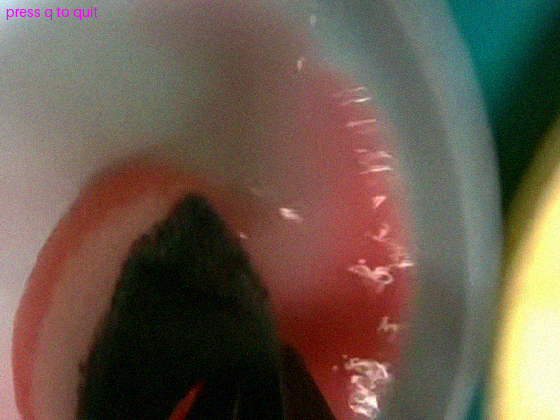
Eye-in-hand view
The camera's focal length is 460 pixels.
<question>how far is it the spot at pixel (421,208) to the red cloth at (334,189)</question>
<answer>2.0 cm</answer>
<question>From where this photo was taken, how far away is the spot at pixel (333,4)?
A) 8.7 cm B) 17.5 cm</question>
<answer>A</answer>
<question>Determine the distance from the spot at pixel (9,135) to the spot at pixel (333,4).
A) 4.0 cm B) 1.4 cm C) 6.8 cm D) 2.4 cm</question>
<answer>C</answer>
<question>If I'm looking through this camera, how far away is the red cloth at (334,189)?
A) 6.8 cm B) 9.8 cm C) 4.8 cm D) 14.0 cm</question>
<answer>B</answer>
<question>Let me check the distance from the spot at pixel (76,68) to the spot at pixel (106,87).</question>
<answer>0.6 cm</answer>
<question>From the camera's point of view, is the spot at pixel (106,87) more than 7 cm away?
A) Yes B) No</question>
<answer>A</answer>
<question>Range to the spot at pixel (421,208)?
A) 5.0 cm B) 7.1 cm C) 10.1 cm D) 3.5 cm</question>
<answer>C</answer>
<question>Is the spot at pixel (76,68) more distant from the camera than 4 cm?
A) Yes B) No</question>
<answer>A</answer>
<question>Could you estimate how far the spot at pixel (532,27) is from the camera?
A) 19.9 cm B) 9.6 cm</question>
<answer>B</answer>
